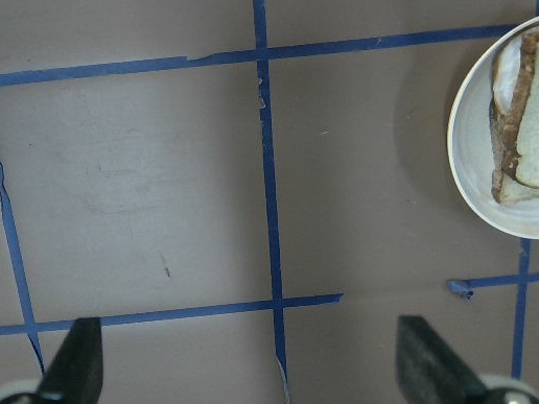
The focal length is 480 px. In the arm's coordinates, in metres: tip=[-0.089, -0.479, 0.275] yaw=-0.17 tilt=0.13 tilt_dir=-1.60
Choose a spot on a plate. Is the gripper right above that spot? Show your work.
Plate: pixel (471, 163)
Where the gripper would land: (215, 147)
Gap right in the picture ≈ 0.226 m
Gap up in the picture ≈ -0.014 m
Picture right, in the arm's axes = (cos(yaw), sin(yaw)) = (cos(-0.17), sin(-0.17)) = (0.986, -0.169)
Picture up, in the arm's axes = (-sin(yaw), cos(yaw)) = (0.169, 0.986)
Move = gap right × picture right + gap up × picture up = 0.226 × (0.986, -0.169) + (-0.014) × (0.169, 0.986) = (0.220, -0.052) m
New position = tip + move = (-0.089, -0.479) + (0.220, -0.052) = (0.131, -0.531) m
Length of the move = √(0.220² + (-0.052)²) = 0.226 m
Lined up (within 0.02 m)? 0.226 ≥ 0.02, so no
